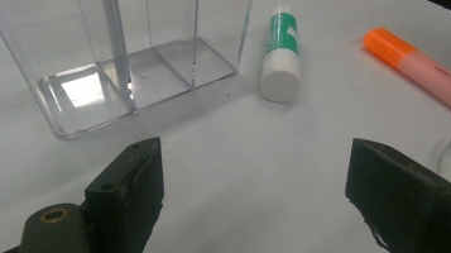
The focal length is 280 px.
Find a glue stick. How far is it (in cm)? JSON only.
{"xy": [279, 72], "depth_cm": 17.0}
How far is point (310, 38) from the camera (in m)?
0.250
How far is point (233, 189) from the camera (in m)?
0.140
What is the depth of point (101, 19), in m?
0.115
